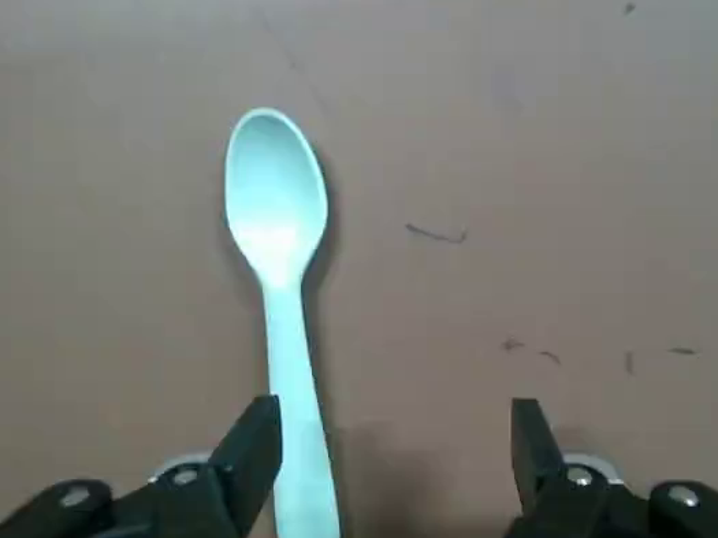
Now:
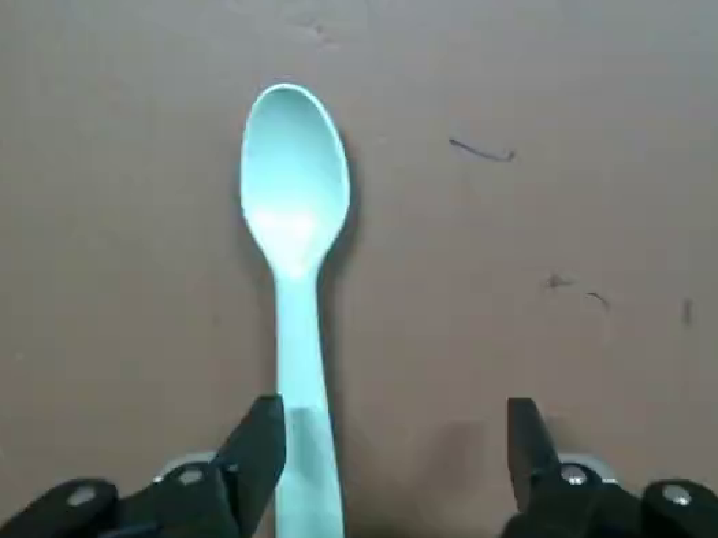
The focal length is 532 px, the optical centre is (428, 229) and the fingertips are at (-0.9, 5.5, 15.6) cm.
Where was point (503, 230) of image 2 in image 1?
[461, 301]
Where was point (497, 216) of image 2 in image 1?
[453, 290]
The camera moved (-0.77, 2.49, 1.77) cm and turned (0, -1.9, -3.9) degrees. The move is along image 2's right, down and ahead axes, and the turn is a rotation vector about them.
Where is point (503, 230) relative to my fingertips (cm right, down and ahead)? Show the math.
Same point in image 1: (461, 301)
Lens distortion: small
Without the rotation = (461, 301) rotated by (0, 1.9, 3.9) degrees = (474, 304)
Parallax in y = 304 - 230 = 74 px
Pixels from centre = 304 - 229 = 75 px
Depth = (focal length · move down - pixels from centre · move ahead) / parallax = (532 · 2.49 - 75 · 1.77) / 74 = (1324.68 - 132.75) / 74 = 1191.93 / 74 = 16.1 cm
Right of the camera = (x - centre x) · depth / focal length = (503 - 428) · 16.1 / 532 = 2.3 cm
Down from the camera = (y - centre y) · depth / focal length = (230 - 229) · 16.1 / 532 = 0.0 cm
From the fingertips = (right, down, depth) - fingertips = (2.3, 0.0, 16.1) - (-0.9, 5.5, 15.6) = (3.2, -5.5, 0.5) cm
Would the fingertips close on that exact spot? no
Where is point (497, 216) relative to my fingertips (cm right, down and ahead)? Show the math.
Same point in image 1: (453, 290)
Lens distortion: small
Without the rotation = (453, 290) rotated by (0, 1.9, 3.9) degrees = (466, 292)
Parallax in y = 292 - 216 = 76 px
Pixels from centre = 292 - 229 = 63 px
Depth = (focal length · move down - pixels from centre · move ahead) / parallax = (532 · 2.49 - 63 · 1.77) / 76 = (1324.68 - 111.51) / 76 = 1213.17 / 76 = 16.0 cm
Right of the camera = (x - centre x) · depth / focal length = (497 - 428) · 16.0 / 532 = 2.1 cm
Down from the camera = (y - centre y) · depth / focal length = (216 - 229) · 16.0 / 532 = -0.4 cm
From the fingertips = (right, down, depth) - fingertips = (2.1, -0.4, 16.0) - (-0.9, 5.5, 15.6) = (3.0, -5.9, 0.4) cm
Would the fingertips close on that exact spot? no
